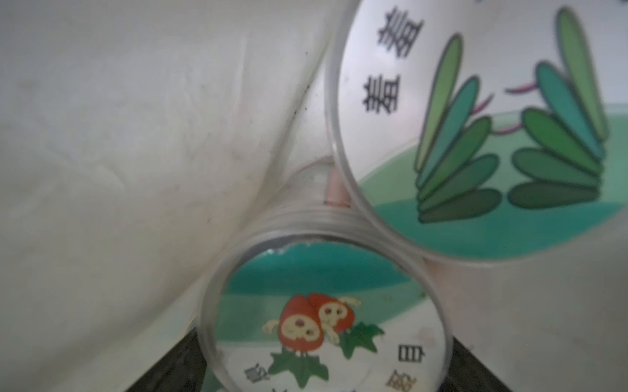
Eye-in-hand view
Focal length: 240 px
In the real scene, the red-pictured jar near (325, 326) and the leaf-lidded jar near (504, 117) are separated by 0.068 metres, point to point.
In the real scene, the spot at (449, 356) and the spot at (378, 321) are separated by 0.026 metres, point to point.
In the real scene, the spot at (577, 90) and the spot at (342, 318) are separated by 0.074 metres, point to point.
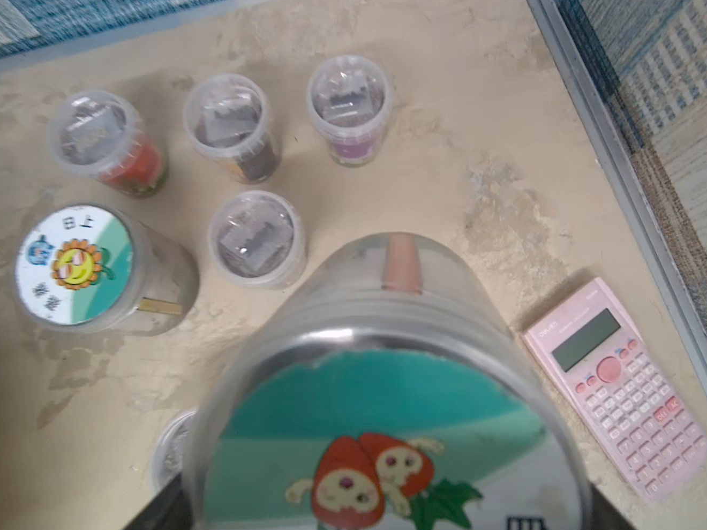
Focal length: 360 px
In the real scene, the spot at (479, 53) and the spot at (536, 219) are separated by 0.176 metres, point to point.
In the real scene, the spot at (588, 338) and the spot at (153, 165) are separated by 0.400 metres, point to point.
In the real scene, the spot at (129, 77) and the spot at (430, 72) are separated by 0.311 metres, point to point.
